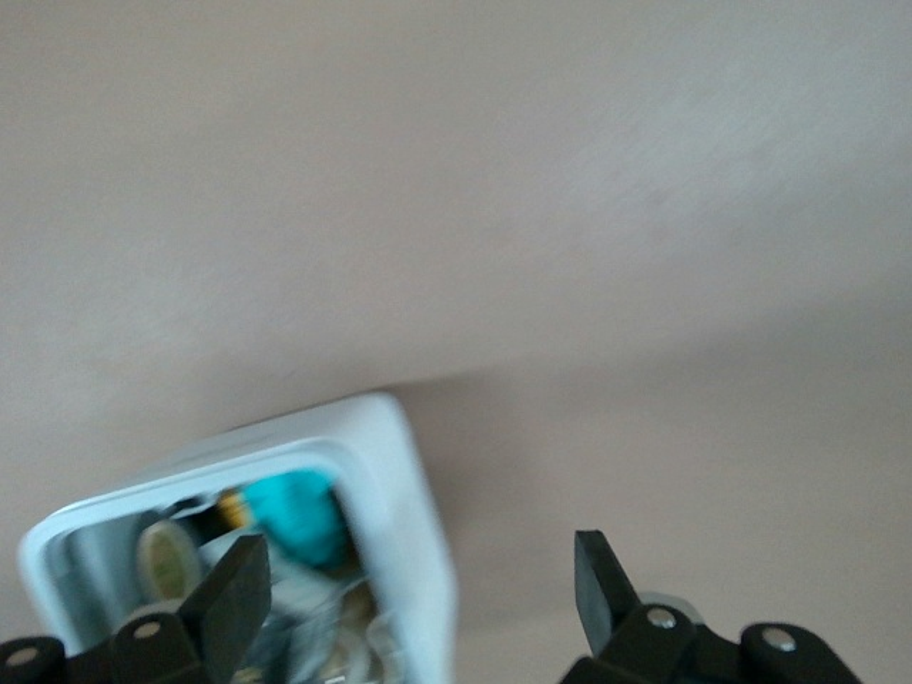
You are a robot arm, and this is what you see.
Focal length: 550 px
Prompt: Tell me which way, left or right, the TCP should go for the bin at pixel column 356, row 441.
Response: left

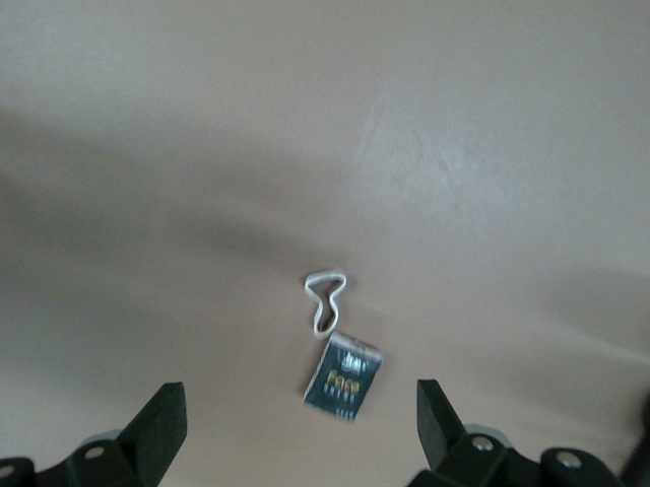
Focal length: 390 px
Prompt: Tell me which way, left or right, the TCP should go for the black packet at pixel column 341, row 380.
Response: right

